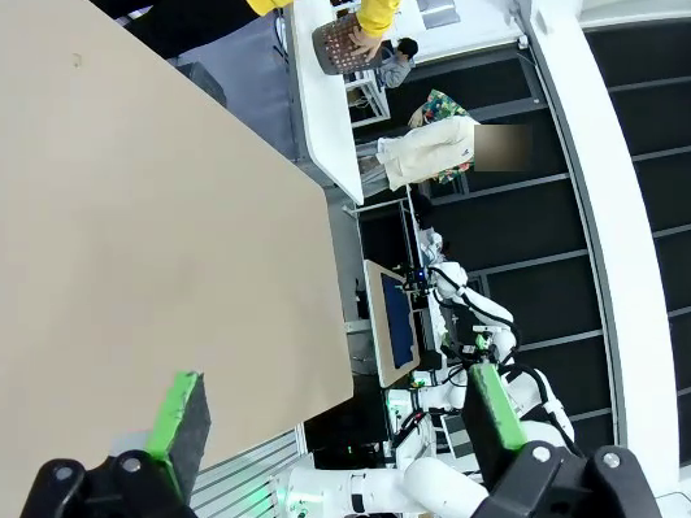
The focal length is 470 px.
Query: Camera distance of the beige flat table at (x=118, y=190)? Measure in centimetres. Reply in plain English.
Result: The beige flat table at (x=118, y=190) is at a depth of 51.0 centimetres.
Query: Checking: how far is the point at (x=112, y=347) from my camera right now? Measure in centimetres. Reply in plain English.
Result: The depth of the point at (x=112, y=347) is 45.9 centimetres.
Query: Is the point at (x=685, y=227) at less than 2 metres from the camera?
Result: nope
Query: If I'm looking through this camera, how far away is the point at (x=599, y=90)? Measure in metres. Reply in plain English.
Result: The distance from the camera to the point at (x=599, y=90) is 3.643 metres.
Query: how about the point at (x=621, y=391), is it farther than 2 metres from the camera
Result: yep
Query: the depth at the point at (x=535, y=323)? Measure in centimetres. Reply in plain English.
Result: The point at (x=535, y=323) has a depth from the camera of 380.0 centimetres.
